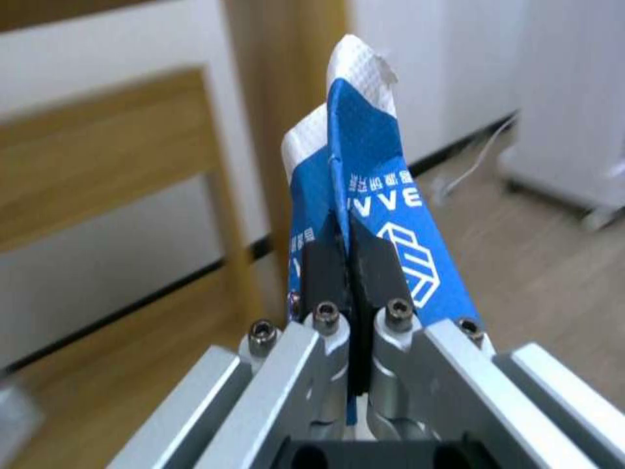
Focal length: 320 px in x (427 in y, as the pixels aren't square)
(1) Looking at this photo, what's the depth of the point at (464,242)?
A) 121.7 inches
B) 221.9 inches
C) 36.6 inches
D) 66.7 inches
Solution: C
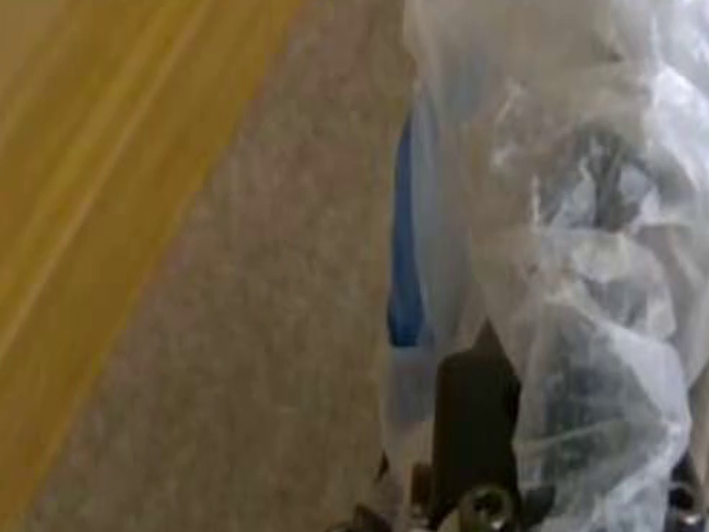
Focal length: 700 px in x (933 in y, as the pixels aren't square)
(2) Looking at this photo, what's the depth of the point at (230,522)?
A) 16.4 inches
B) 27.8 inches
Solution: A
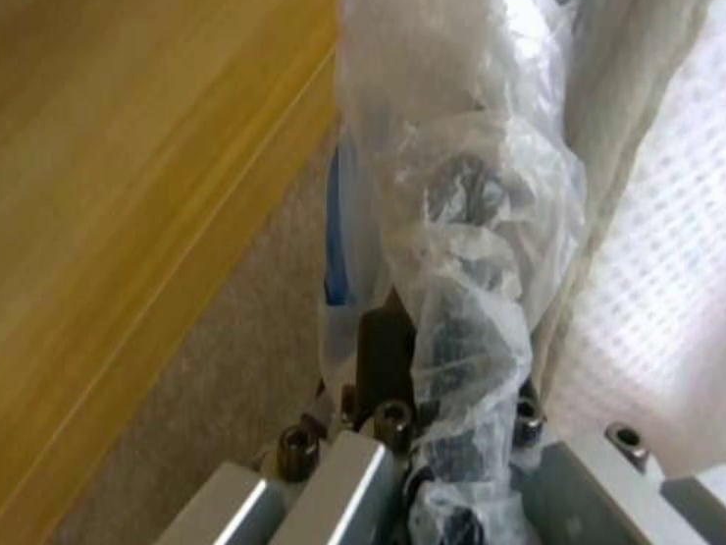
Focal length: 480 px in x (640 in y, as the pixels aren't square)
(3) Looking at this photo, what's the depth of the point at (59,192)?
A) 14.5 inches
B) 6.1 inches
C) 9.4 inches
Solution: A
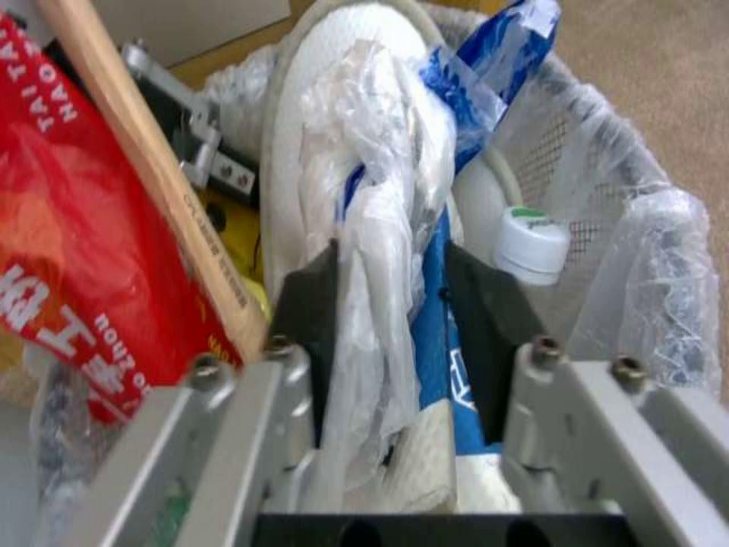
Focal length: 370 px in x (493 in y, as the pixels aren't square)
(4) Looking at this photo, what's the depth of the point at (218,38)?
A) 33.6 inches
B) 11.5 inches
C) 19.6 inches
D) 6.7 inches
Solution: A
